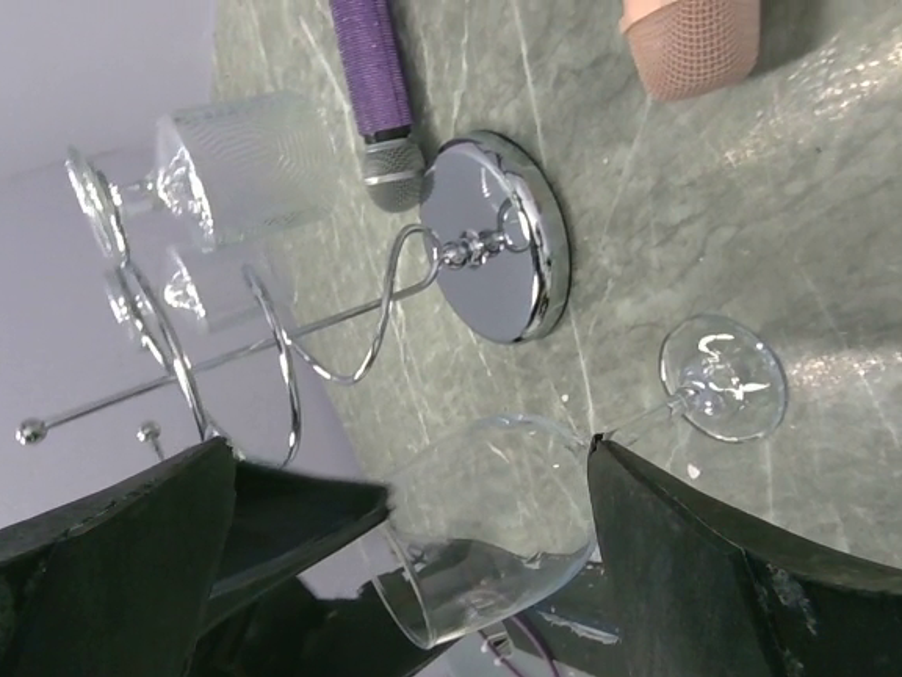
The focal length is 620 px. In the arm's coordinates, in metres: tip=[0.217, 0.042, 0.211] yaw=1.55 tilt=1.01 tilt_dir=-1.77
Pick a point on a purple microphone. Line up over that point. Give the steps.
Purple microphone: pixel (367, 46)
Where the gripper would land: (876, 231)
Gap right in the image: about -0.333 m
Gap up in the image: about 0.002 m
Image right, in the arm's axes = (cos(yaw), sin(yaw)) = (cos(1.55), sin(1.55)) = (0.021, 1.000)
Image up, in the arm's axes = (-sin(yaw), cos(yaw)) = (-1.000, 0.021)
Move = gap right * image right + gap up * image up = -0.333 * (0.021, 1.000) + 0.002 * (-1.000, 0.021) = (-0.009, -0.333) m
Goal = tip + move = (0.217, 0.042) + (-0.009, -0.333) = (0.208, -0.291) m
Distance to move = sqrt((-0.009)^2 + (-0.333)^2) = 0.333 m
Lined up to begin with (within 0.02 m)? 0.333 >= 0.02, so no
